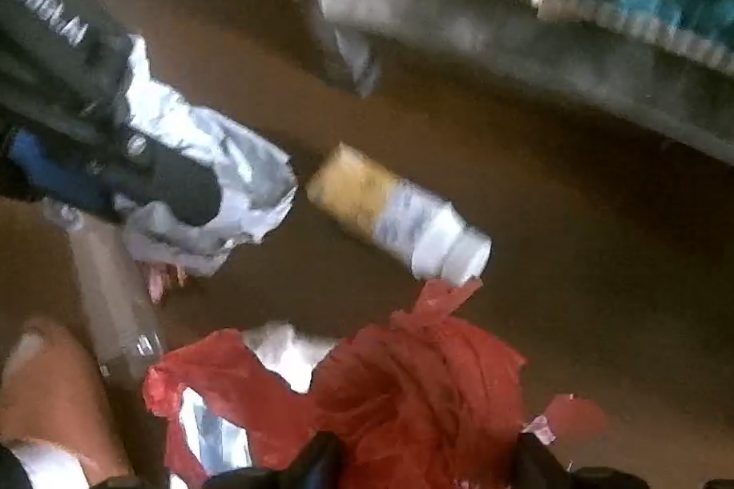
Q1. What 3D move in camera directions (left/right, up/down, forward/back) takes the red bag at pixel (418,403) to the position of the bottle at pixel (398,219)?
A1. Left: 0.8 inches, up: 3.2 inches, forward: 10.5 inches.

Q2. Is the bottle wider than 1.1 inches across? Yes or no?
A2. Yes.

